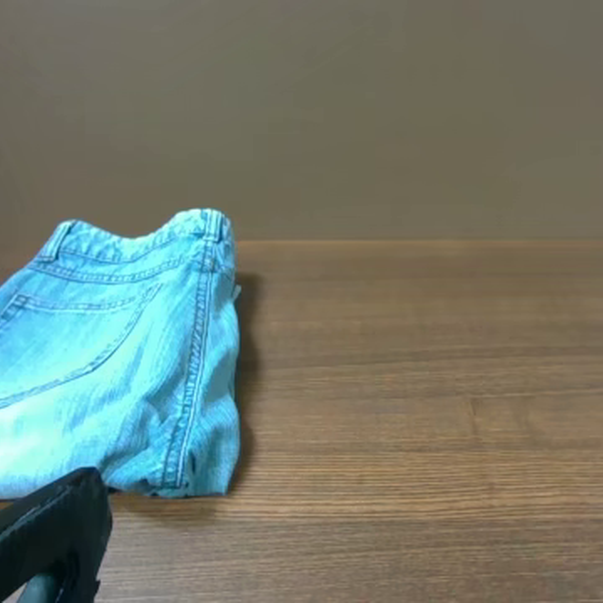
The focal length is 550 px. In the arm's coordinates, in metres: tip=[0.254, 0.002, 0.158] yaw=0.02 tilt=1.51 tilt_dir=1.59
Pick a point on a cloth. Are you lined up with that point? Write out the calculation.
Cloth: pixel (76, 377)
Where the gripper would land if it went straight down: below the picture
Gap right in the picture: about -0.188 m
Gap up in the picture: about 0.209 m
Picture right, in the arm's axes = (cos(yaw), sin(yaw)) = (cos(0.02), sin(0.02)) = (1.000, 0.020)
Picture up, in the arm's axes = (-sin(yaw), cos(yaw)) = (-0.020, 1.000)
Move = gap right * picture right + gap up * picture up = -0.188 * (1.000, 0.020) + 0.209 * (-0.020, 1.000) = (-0.192, 0.205) m
Goal = tip + move = (0.254, 0.002) + (-0.192, 0.205) = (0.062, 0.207) m
Length of the move = sqrt((-0.192)^2 + 0.205^2) = 0.281 m
Lined up (within 0.02 m)? 0.281 >= 0.02, so no
